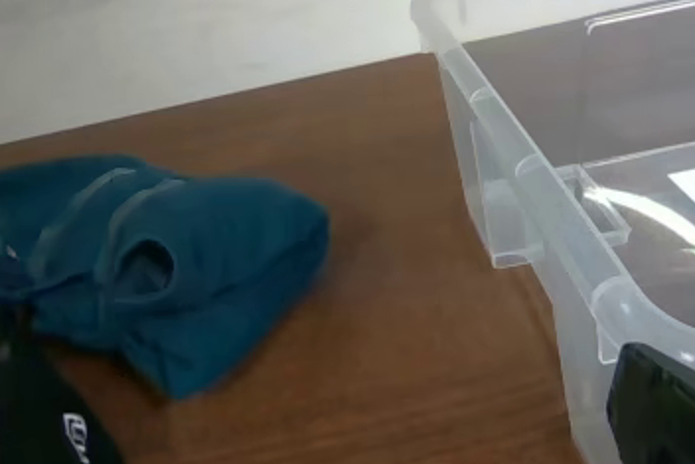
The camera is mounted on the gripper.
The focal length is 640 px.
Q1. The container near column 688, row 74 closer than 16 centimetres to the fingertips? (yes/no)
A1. no

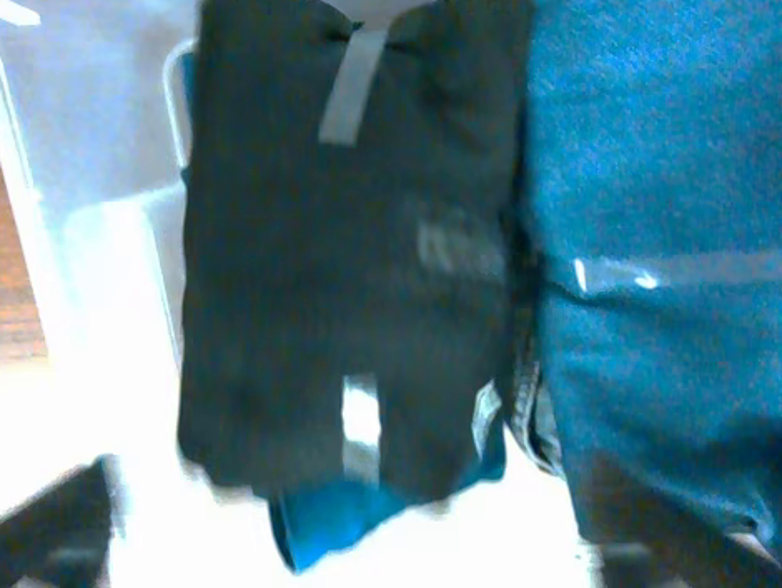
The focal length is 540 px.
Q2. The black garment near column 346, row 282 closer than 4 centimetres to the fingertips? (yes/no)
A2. no

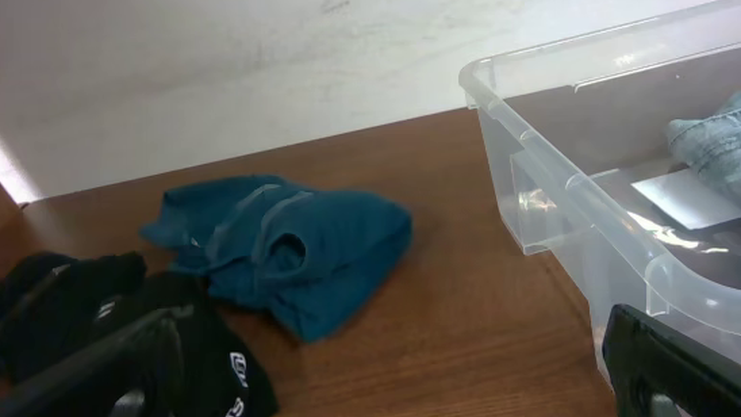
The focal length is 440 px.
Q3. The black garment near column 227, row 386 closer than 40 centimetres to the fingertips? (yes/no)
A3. yes

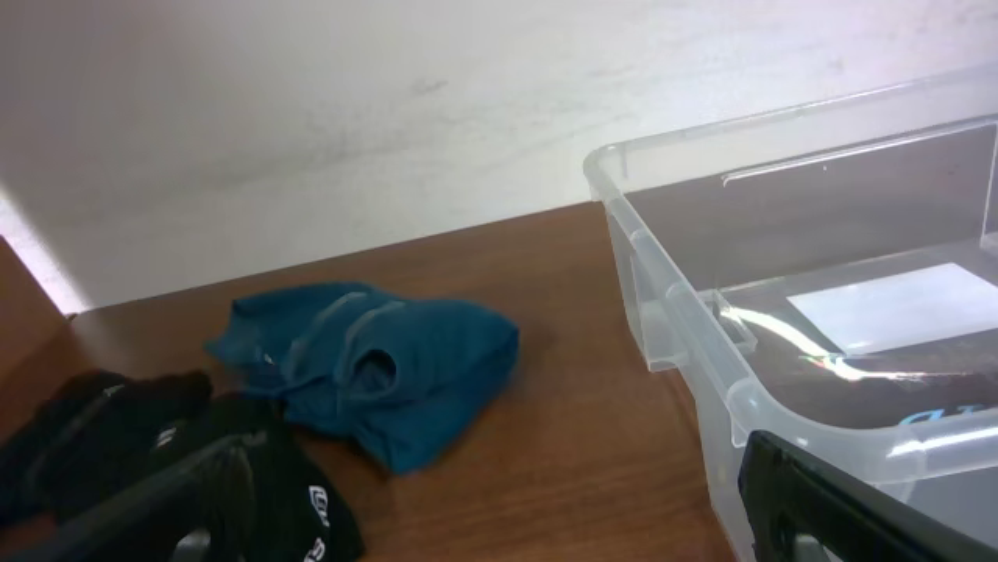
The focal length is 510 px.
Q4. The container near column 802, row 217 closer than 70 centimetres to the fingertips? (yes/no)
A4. yes

